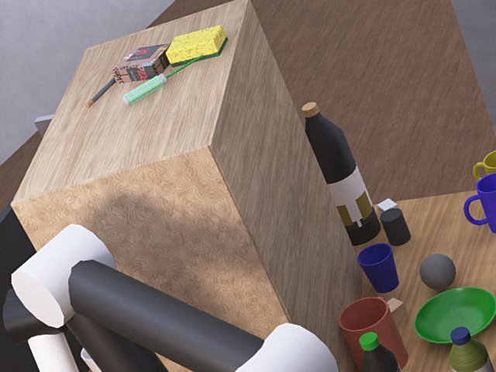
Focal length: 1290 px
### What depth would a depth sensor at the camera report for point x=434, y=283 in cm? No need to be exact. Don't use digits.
two hundred thirty-five centimetres

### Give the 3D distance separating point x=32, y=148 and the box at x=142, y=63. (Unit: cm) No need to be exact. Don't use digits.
four hundred ten centimetres

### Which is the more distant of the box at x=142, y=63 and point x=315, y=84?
point x=315, y=84

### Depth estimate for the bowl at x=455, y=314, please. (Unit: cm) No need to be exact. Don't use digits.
two hundred thirty centimetres

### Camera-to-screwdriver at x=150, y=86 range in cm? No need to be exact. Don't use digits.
two hundred four centimetres

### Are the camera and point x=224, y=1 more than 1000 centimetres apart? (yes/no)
no

